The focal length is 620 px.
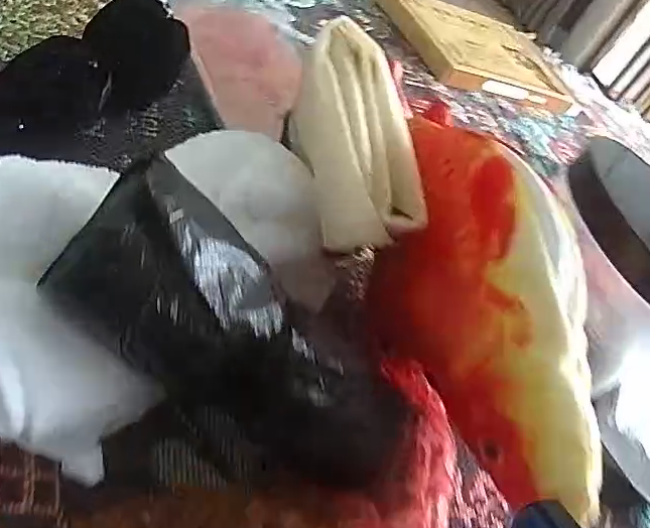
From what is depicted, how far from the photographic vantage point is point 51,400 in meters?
0.151

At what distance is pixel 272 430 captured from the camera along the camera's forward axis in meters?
0.160

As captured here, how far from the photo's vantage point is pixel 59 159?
10.30 inches

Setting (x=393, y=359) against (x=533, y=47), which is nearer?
(x=393, y=359)

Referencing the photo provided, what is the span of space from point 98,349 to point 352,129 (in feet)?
0.335

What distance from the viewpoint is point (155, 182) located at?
0.145 metres

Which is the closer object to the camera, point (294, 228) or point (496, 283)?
point (496, 283)

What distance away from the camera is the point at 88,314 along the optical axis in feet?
0.483

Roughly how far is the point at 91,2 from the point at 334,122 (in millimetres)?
255

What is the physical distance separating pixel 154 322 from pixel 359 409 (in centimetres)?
6.4

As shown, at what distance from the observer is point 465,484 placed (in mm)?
254

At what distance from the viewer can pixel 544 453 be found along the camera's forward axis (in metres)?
0.158

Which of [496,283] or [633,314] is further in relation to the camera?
[633,314]

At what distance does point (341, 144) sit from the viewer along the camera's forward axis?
192 millimetres

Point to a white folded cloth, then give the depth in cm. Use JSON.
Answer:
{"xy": [35, 359], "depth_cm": 14.7}

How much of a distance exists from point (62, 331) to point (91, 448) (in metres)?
0.038

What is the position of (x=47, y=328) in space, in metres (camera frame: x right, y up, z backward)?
(-0.072, -0.016, -0.151)

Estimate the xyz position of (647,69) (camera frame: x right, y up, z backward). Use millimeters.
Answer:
(1358, 829, -2265)
